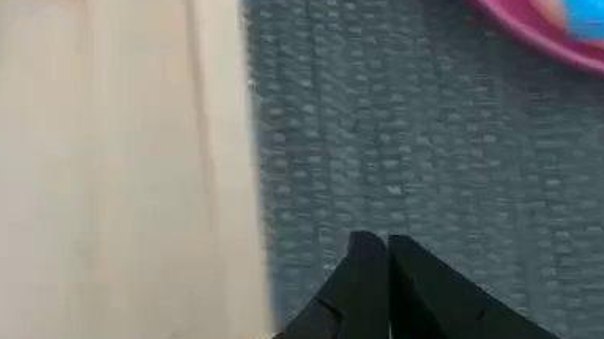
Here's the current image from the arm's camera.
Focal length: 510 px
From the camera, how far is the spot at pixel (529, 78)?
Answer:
20.7 cm
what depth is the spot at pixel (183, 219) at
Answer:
19.9 cm
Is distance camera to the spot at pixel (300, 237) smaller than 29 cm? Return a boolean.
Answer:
true
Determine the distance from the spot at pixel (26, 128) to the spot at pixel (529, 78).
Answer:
20.2 cm
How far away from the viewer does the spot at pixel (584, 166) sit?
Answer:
20.1 cm
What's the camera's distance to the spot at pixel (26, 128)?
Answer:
20.6 cm
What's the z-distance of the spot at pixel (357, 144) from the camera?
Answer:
20.3 cm
